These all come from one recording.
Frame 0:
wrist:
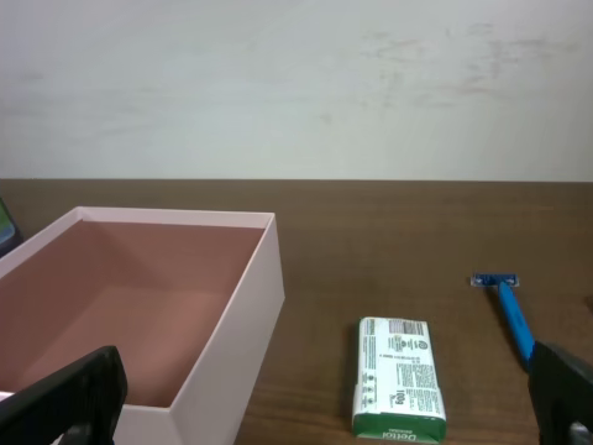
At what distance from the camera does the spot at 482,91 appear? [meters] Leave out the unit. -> 0.53
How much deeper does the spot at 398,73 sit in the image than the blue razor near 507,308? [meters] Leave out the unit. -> 0.21
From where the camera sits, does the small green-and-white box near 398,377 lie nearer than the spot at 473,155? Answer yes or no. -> yes
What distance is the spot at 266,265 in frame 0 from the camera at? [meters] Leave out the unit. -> 0.32
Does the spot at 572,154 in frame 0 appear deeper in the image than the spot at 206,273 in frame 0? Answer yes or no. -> yes
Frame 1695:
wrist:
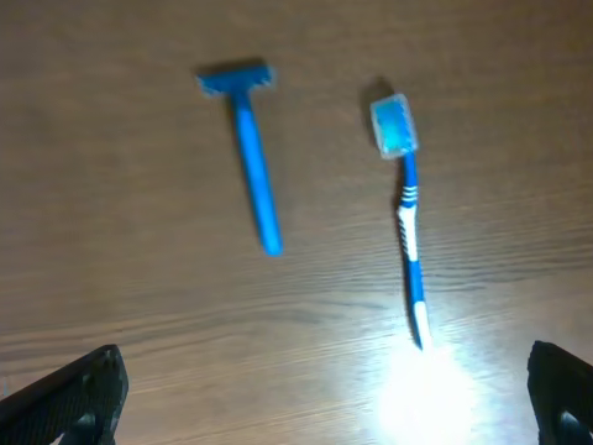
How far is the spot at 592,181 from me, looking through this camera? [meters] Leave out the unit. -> 0.29
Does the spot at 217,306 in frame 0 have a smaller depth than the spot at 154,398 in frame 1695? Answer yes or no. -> no
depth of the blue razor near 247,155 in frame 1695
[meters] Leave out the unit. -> 0.24
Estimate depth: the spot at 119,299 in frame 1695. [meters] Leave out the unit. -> 0.27
